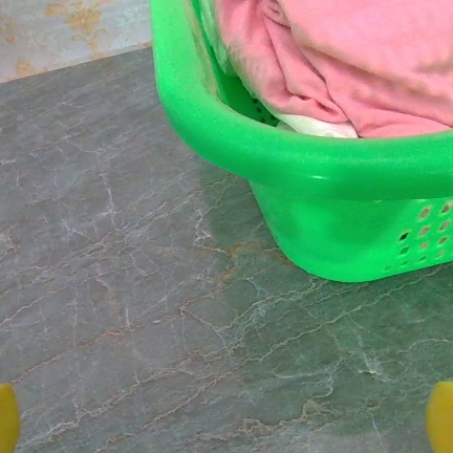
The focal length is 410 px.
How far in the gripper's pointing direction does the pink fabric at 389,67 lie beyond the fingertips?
138 millimeters
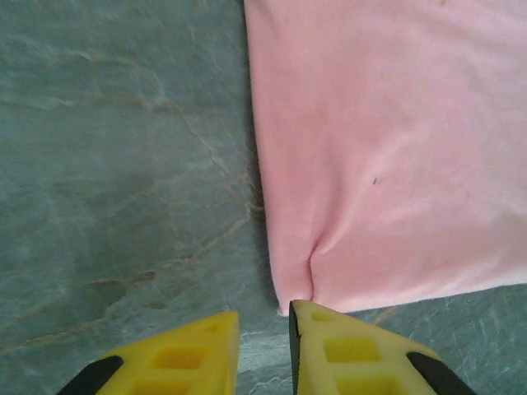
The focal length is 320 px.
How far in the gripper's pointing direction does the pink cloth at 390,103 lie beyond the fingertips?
125 millimeters
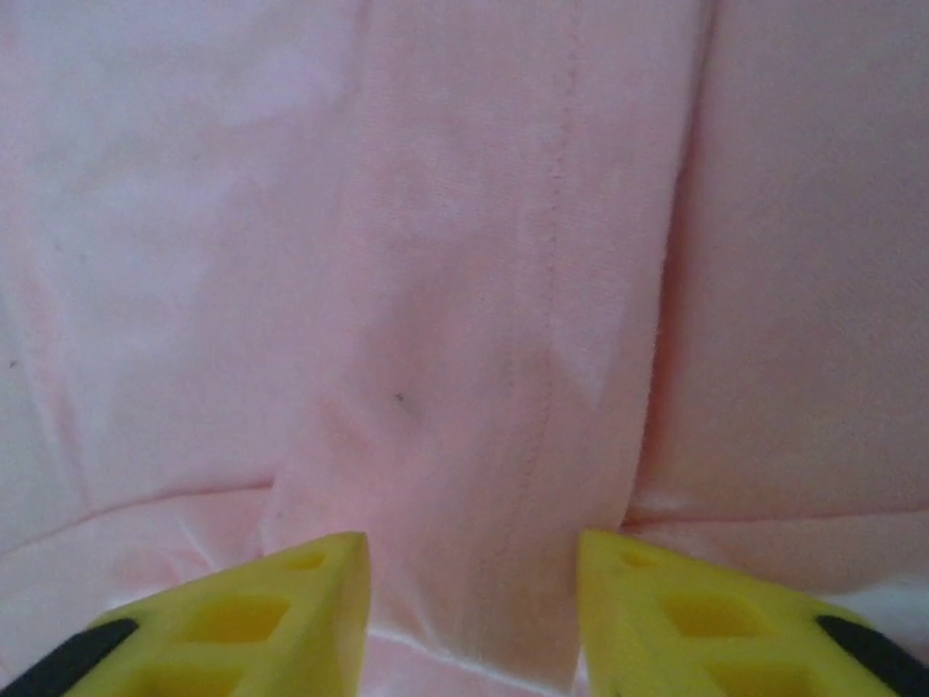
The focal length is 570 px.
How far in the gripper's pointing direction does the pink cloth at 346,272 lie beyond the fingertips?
41 millimeters
